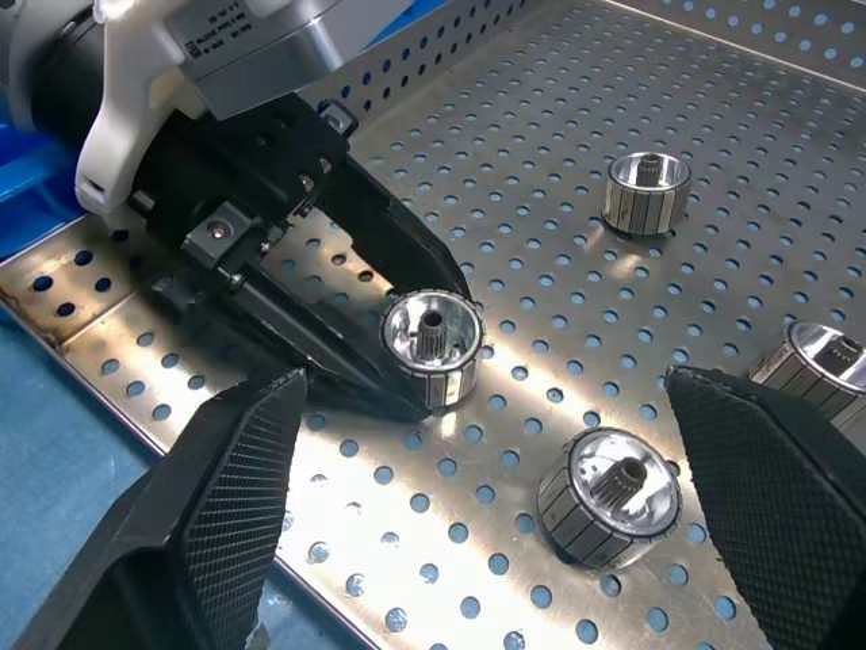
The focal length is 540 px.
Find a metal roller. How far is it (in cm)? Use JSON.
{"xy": [647, 183], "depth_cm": 24.1}
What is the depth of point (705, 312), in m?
0.226
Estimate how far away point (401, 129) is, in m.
0.290
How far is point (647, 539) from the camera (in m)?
0.140
